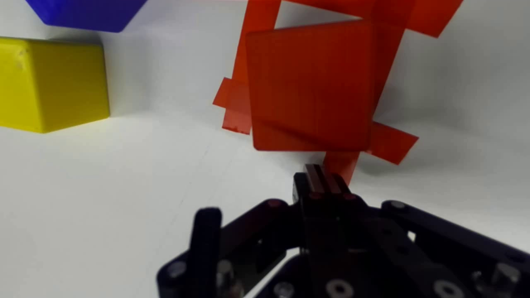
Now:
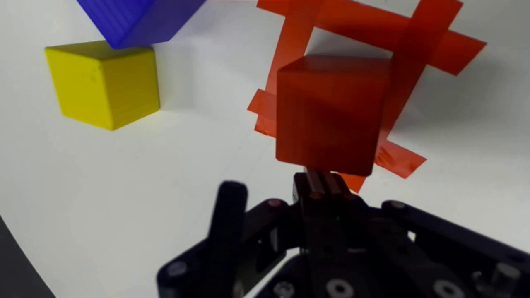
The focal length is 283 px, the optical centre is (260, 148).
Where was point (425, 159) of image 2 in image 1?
[416, 138]
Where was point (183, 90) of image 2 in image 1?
[137, 90]
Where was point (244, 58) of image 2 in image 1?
[207, 44]
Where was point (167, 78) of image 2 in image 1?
[118, 78]
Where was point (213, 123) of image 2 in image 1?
[174, 126]
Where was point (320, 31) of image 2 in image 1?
[289, 4]
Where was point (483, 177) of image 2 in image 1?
[482, 151]
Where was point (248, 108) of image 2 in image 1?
[214, 102]
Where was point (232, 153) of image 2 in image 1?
[198, 160]
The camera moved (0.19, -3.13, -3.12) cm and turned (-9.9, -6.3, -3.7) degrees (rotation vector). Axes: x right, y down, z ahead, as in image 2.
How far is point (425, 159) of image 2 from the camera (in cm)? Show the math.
Match in image 1: (416, 138)
Lens distortion: small
Corrected for the turn = (416, 138) rotated by (9.9, 6.3, 3.7) degrees = (465, 98)
Disparity in y = 98 - 159 = -61 px
Pixels from centre = 98 - 148 = -50 px
Depth = (focal length · move down - pixels from centre · move ahead) / disparity = (283 · (-3.13) - (-50) · (-3.12)) / (-61) = (-885.79 - 156) / (-61) = -1041.79 / (-61) = 17.1 cm
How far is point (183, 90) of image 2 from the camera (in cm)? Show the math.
Match in image 1: (137, 90)
Lens distortion: small
Corrected for the turn = (137, 90) rotated by (9.9, 6.3, 3.7) degrees = (173, 33)
Disparity in y = 33 - 90 = -57 px
Pixels from centre = 33 - 148 = -115 px
Depth = (focal length · move down - pixels from centre · move ahead) / disparity = (283 · (-3.13) - (-115) · (-3.12)) / (-57) = (-885.79 - 358.8) / (-57) = -1244.59 / (-57) = 21.8 cm
